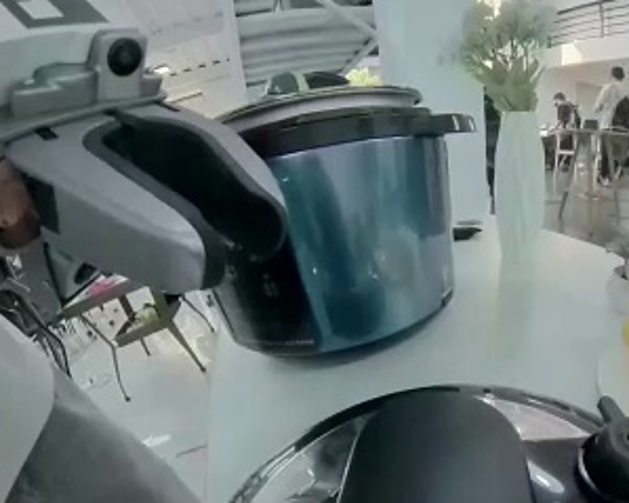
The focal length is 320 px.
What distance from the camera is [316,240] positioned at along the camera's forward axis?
235 mm

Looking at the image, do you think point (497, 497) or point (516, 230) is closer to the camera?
point (497, 497)

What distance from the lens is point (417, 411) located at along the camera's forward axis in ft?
0.33

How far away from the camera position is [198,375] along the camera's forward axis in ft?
6.45

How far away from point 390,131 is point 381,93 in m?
0.04

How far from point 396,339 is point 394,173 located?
0.521 feet

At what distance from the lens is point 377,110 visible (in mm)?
230

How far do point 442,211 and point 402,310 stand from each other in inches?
3.82

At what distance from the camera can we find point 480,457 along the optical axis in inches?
3.06

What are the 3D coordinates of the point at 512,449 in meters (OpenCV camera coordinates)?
(0.062, 0.064, 0.077)

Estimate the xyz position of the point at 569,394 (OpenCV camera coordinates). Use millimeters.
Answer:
(179, 96, 163)

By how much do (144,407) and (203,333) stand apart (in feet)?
2.55

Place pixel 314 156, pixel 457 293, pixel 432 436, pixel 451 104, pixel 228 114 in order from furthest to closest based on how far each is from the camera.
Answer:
pixel 451 104 > pixel 457 293 > pixel 228 114 > pixel 314 156 > pixel 432 436

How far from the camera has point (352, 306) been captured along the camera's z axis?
0.25 meters

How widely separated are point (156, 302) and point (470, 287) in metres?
1.94

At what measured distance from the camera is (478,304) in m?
0.33

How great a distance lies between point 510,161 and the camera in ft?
1.25

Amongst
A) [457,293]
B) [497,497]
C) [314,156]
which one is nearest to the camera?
[497,497]

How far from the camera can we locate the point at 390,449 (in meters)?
0.09

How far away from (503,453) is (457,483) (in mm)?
20

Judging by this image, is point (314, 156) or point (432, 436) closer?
point (432, 436)

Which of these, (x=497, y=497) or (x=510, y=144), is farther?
(x=510, y=144)

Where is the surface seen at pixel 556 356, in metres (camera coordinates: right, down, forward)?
(0.200, 0.080, 0.206)
